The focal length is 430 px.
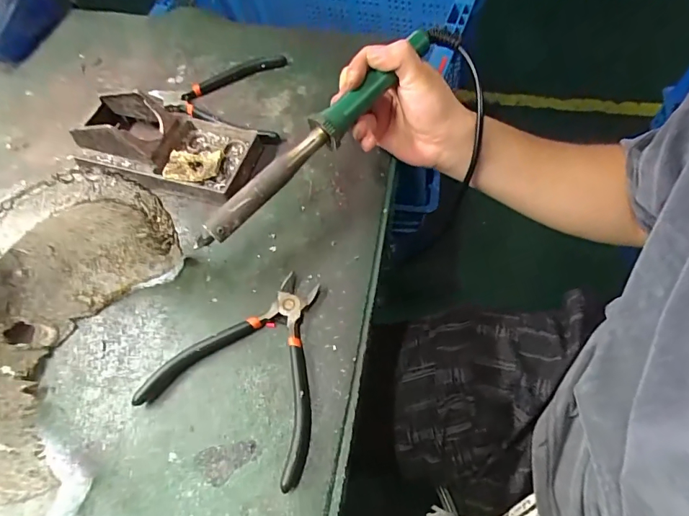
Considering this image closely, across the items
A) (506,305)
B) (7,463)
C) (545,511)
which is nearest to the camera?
(7,463)

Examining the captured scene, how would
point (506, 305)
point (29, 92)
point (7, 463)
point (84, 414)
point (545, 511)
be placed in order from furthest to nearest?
1. point (506, 305)
2. point (29, 92)
3. point (545, 511)
4. point (84, 414)
5. point (7, 463)

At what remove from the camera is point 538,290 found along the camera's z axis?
3.892 ft

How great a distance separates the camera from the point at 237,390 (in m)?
0.32

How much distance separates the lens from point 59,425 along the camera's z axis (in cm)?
31.5

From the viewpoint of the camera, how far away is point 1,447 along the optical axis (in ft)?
0.90

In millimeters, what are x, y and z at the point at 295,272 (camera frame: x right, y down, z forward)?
(-41, 12, 361)

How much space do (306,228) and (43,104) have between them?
1.088 ft

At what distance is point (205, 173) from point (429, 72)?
0.21 m

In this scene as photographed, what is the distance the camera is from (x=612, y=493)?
323 millimetres

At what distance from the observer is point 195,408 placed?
12.40 inches

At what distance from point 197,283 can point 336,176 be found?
0.16 m

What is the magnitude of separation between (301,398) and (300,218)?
160mm

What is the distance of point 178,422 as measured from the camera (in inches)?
12.25

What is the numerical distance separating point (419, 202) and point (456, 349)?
485 mm

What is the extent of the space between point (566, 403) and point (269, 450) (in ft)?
0.91

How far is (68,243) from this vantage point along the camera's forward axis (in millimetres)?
323

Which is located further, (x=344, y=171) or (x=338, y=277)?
(x=344, y=171)

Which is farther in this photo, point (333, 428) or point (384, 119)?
point (384, 119)

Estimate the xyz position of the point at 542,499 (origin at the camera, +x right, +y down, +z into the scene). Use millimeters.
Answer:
(175, 213, 382)

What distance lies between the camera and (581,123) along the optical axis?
4.577ft

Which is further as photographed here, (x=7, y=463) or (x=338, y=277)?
(x=338, y=277)

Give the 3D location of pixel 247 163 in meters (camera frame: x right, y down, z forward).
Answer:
(-0.091, -0.089, 0.404)
